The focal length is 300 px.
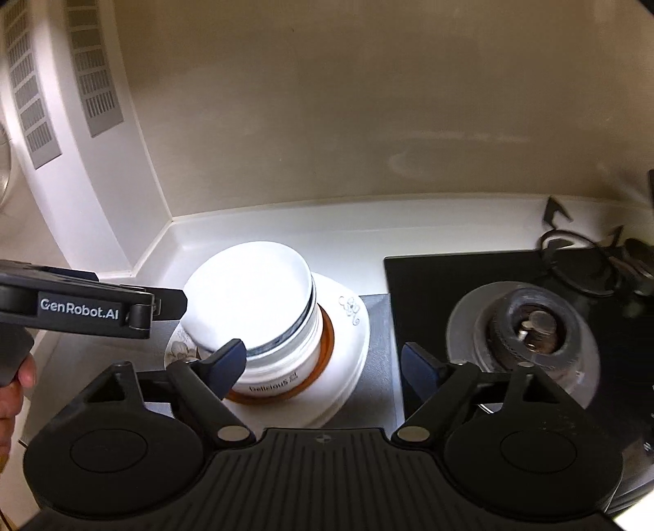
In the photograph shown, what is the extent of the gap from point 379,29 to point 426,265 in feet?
1.102

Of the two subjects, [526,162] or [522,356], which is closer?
[522,356]

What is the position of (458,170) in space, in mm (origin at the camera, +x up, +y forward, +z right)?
(162, 429, 212)

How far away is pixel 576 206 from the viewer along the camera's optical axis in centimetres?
42.0

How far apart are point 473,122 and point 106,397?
0.495m

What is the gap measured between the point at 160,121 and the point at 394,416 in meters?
0.505

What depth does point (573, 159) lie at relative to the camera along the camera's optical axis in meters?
0.381

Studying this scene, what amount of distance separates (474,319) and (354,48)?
1.228ft

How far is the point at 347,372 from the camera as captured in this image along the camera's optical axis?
0.888 ft

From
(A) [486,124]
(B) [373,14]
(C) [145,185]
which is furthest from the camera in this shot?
(C) [145,185]

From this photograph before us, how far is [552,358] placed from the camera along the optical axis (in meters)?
0.230

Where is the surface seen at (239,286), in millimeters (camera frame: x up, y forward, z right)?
(-12, 268, -76)

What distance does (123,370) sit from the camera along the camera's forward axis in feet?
0.249

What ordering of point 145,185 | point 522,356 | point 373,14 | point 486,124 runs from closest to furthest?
point 522,356 → point 373,14 → point 486,124 → point 145,185

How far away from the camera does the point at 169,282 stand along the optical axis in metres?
0.451

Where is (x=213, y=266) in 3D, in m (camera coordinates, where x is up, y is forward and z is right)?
(0.006, 0.275, -0.104)

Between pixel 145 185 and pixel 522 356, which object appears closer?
pixel 522 356

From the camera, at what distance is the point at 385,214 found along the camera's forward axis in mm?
472

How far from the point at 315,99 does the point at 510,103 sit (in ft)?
0.970

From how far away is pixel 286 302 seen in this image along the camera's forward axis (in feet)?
0.794

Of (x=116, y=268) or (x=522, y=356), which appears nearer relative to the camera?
(x=522, y=356)

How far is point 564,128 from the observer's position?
13.69 inches

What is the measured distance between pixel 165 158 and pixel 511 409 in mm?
529
